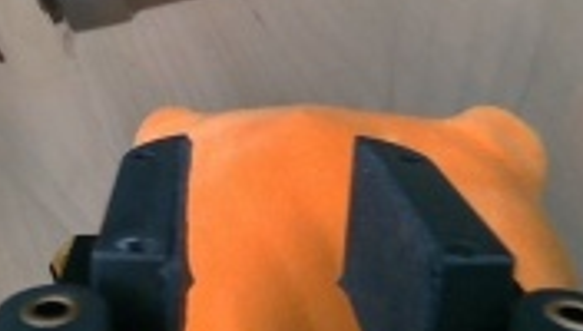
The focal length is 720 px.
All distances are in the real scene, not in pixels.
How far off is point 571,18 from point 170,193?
0.396 feet

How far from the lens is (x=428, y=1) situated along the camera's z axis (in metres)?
0.201

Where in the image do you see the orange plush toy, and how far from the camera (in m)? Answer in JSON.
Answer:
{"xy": [269, 230], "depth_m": 0.143}

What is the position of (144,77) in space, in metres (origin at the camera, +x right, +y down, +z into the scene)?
(-0.064, -0.038, 0.305)

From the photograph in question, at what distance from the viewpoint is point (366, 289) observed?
0.100 metres

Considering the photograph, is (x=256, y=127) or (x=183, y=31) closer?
(x=256, y=127)

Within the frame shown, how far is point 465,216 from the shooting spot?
85 mm

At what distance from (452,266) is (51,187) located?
23.7cm

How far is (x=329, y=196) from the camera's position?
152mm

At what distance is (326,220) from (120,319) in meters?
0.077

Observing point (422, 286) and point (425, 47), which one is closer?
point (422, 286)

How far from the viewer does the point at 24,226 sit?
276 mm

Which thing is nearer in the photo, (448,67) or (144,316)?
(144,316)

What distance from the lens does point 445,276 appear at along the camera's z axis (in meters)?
0.076

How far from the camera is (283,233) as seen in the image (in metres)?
0.142

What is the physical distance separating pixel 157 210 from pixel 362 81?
8.73 inches

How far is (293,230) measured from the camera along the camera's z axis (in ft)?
0.472

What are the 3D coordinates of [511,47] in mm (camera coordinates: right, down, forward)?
(57, -31, 197)
